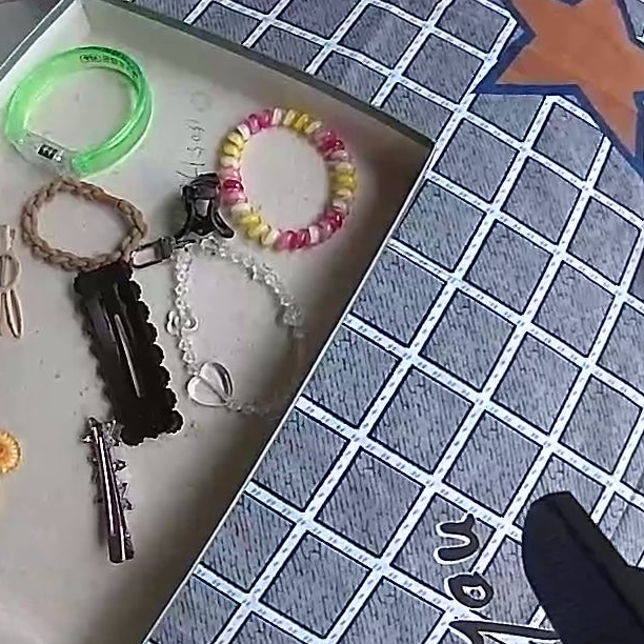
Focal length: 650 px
The shallow white tray at [52, 611] is the target; the vertical direction the blue checked cloth at [519, 350] needs to travel in the image is down.
Measured against the blue checked cloth at [519, 350], the black hair clip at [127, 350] falls to the left in the image.
To reach the shallow white tray at [52, 611], the blue checked cloth at [519, 350] would have to move horizontally in the image, toward the left.
The answer for where the shallow white tray at [52, 611] is vertically in the image relative to the black hair clip is down.
